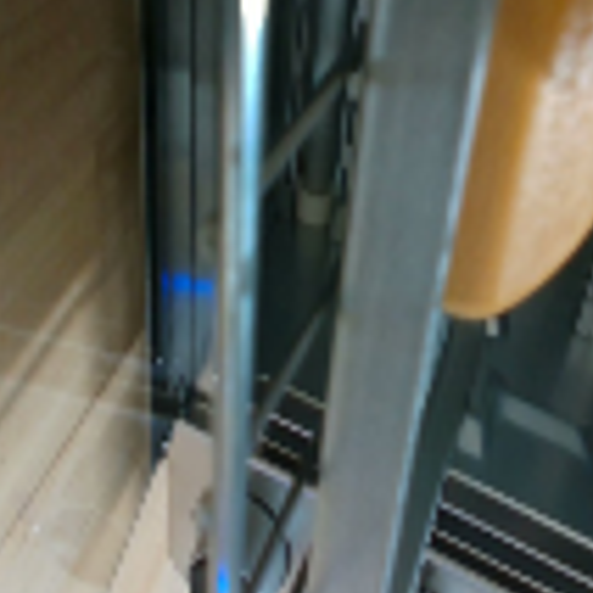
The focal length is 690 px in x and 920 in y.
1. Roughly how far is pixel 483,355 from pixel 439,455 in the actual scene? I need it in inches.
2.6in.
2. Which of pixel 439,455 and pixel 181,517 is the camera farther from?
Pixel 181,517.
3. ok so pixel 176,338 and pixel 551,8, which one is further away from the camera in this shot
Pixel 176,338.
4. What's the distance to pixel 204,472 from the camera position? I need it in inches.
10.9in.
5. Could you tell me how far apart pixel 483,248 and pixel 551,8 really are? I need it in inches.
0.9in.
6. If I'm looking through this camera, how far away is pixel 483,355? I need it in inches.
11.7in.
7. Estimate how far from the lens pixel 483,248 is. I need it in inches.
3.6in.
